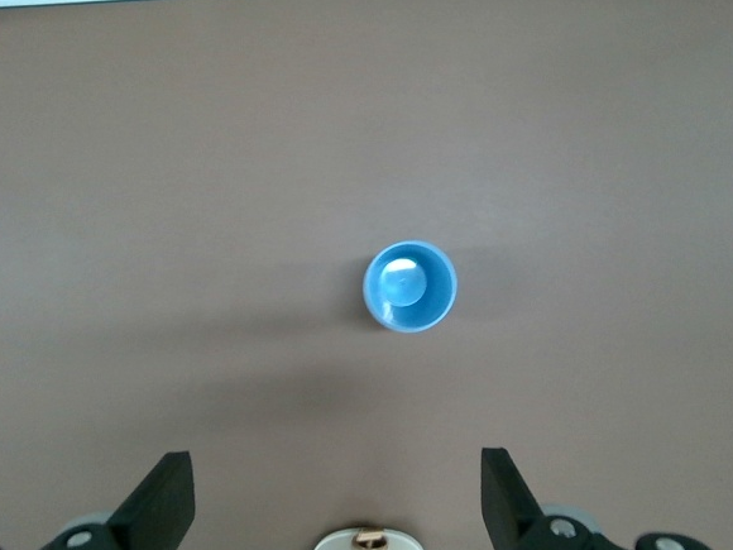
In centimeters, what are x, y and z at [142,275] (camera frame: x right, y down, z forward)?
(-25.2, 0.0, 55.0)

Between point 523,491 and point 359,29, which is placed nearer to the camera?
point 523,491

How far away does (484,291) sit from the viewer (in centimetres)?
55.0

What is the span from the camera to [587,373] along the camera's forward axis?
0.551 m

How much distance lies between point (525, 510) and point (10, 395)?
0.633 meters

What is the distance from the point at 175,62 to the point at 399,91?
25.2 cm

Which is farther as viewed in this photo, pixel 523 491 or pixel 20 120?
pixel 20 120

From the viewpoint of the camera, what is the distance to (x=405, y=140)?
545mm

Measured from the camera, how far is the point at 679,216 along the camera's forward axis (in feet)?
1.785

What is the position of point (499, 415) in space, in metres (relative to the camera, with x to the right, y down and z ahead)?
(0.152, 0.160, 0.554)

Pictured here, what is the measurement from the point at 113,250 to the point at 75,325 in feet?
0.315

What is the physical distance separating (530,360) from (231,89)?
0.452 meters

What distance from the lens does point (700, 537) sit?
1.827 ft

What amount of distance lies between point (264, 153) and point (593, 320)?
41.4 cm

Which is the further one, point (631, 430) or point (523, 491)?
point (631, 430)

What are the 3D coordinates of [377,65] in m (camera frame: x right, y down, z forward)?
(0.012, -0.232, 0.542)

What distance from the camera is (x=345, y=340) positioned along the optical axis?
552mm

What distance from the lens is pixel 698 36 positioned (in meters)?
0.537

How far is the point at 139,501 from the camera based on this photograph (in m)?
0.119

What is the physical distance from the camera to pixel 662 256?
1.790ft

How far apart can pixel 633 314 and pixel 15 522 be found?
2.459ft
